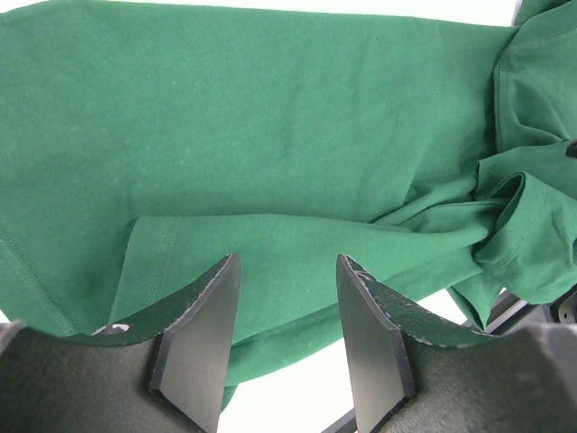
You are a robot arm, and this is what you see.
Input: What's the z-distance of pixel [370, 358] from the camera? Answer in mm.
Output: roughly 89 mm
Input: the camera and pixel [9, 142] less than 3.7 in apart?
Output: nope
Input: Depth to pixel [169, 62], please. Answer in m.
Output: roughly 0.214 m
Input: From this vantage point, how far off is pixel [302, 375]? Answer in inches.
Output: roughly 10.4 in
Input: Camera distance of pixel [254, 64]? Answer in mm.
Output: roughly 235 mm
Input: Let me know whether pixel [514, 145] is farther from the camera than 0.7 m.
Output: nope
